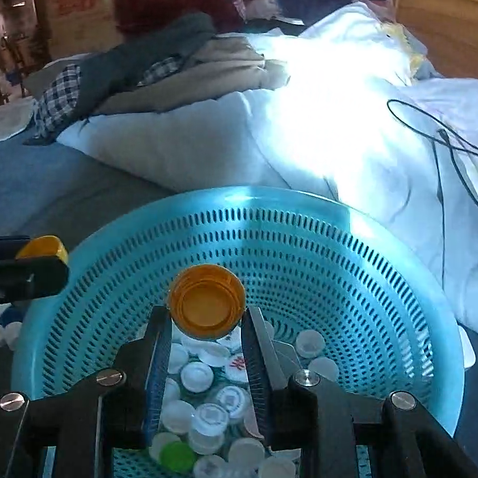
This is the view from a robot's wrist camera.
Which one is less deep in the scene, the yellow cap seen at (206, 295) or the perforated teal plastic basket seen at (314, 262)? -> The yellow cap.
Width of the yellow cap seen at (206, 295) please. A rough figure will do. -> 28 mm.
